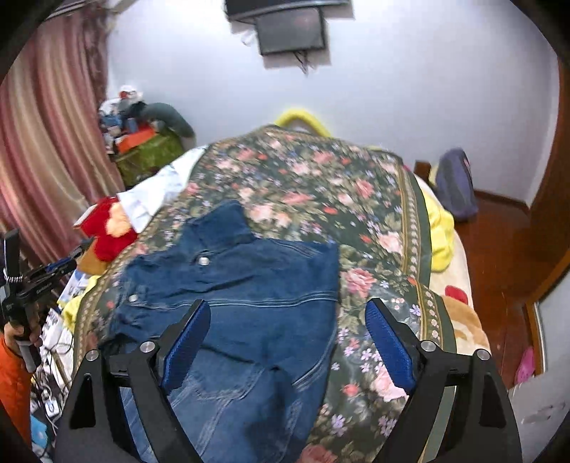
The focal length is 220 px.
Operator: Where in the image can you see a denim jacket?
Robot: <249, 295>
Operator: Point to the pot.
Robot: Not found
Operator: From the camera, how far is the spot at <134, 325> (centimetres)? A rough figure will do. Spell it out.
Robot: Thirty-three centimetres
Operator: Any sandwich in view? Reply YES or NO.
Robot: NO
